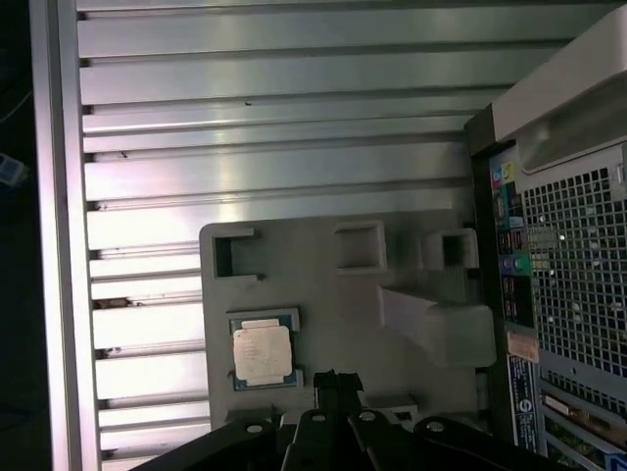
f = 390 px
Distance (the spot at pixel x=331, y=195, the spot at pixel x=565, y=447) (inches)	9.9
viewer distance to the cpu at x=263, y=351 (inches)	11.6
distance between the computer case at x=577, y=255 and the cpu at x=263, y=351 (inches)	8.7
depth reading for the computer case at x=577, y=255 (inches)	9.0
